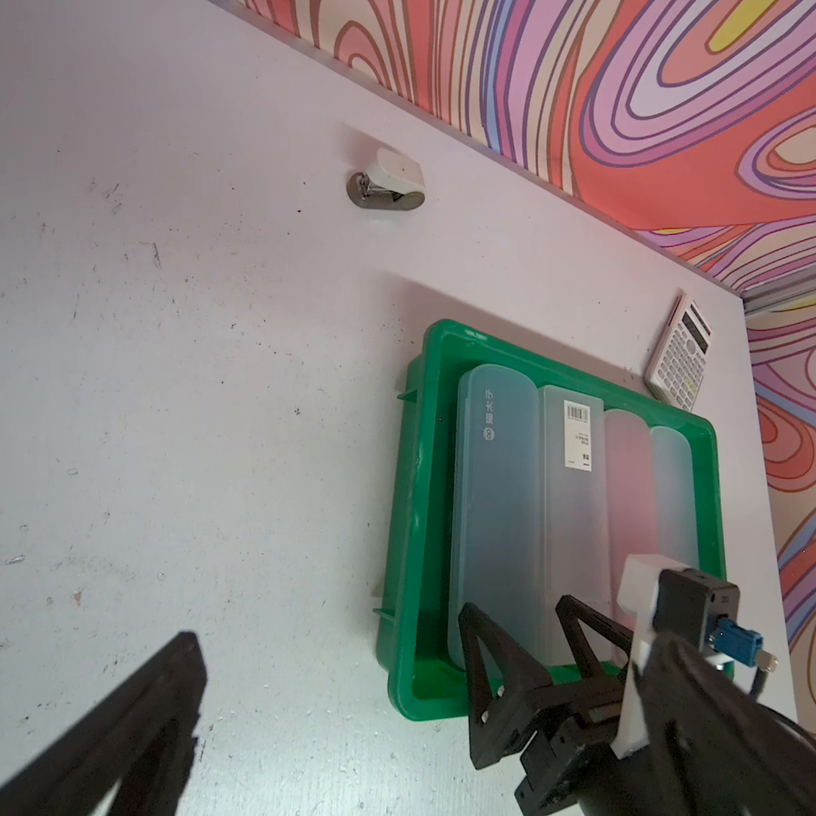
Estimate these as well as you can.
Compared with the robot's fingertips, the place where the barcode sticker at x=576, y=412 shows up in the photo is higher.
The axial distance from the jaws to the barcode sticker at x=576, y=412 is 31.0 cm.
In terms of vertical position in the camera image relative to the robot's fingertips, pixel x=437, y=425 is further up.
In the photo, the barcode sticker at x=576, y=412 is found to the right of the gripper.
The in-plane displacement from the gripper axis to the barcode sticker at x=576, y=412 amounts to 14.3 cm right and 11.1 cm down.
